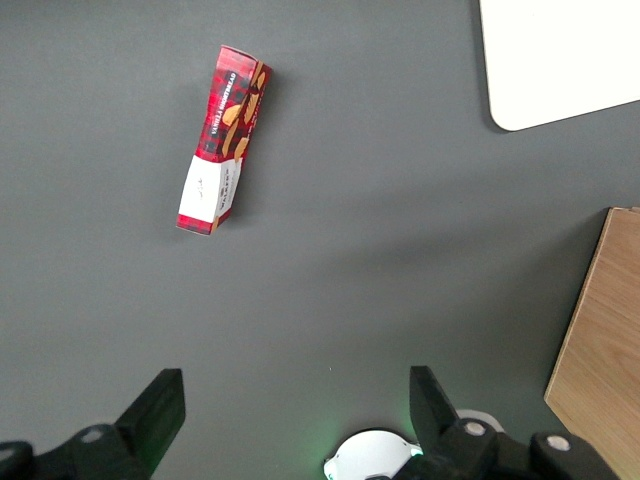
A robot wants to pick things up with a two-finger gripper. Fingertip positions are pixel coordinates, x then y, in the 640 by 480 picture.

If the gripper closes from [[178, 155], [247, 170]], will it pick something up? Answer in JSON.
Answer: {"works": true}

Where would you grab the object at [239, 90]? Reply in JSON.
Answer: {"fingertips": [[189, 126], [248, 156]]}

